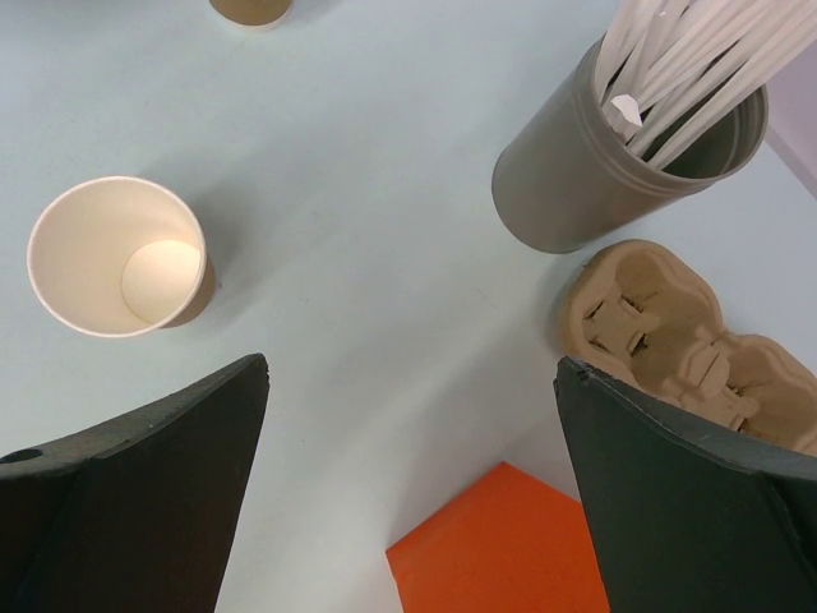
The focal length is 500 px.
Query: Under 50cm from my fingertips to the tan paper cup at <118, 252>?
Result: yes
Query: What's the spacing between the jaw tips and the grey holder at <568, 181>? Round it. Tell me briefly.
Result: Distance is 21cm.
